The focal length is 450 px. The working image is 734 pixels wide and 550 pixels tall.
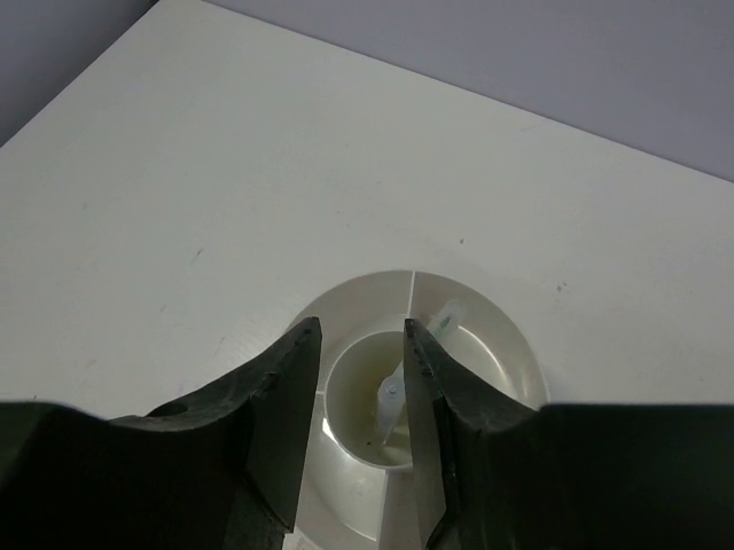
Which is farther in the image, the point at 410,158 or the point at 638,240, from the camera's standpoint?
the point at 410,158

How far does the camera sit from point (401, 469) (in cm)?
18.8

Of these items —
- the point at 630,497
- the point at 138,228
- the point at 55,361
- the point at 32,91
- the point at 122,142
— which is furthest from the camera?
the point at 32,91

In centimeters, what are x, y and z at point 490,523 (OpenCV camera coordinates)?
(1.3, 2.8, 5.0)

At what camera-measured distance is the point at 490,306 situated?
0.24 meters

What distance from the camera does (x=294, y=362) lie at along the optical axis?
0.366 feet

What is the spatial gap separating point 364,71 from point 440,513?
45.5 centimetres

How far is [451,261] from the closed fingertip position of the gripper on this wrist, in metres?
0.21

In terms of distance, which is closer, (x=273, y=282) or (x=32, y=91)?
(x=273, y=282)

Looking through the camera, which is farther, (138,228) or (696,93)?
(138,228)

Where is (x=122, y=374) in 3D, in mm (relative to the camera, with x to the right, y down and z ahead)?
(-201, 81, 352)

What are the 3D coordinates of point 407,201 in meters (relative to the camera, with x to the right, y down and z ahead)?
(0.026, -0.060, 0.382)

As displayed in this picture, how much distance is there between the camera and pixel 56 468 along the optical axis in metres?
0.04

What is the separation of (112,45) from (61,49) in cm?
6.7

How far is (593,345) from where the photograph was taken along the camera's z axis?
312 mm

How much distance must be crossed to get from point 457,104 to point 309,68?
0.536 feet

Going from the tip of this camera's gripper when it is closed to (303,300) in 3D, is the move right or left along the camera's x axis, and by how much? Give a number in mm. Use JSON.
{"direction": "left", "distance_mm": 52}

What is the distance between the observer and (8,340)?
1.245 feet

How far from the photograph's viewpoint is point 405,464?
18.7 centimetres

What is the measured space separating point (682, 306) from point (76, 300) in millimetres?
483

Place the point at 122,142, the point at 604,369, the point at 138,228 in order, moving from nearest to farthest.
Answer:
the point at 604,369
the point at 138,228
the point at 122,142

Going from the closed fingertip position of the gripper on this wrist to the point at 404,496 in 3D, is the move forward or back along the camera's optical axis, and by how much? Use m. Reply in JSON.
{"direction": "forward", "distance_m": 0.063}

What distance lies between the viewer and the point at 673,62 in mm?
300

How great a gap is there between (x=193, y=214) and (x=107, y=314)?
0.11 metres

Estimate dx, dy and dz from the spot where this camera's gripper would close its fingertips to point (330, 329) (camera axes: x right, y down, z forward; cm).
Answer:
(-2.0, 1.3, 10.5)

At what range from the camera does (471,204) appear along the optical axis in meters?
0.37

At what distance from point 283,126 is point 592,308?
31.9 cm
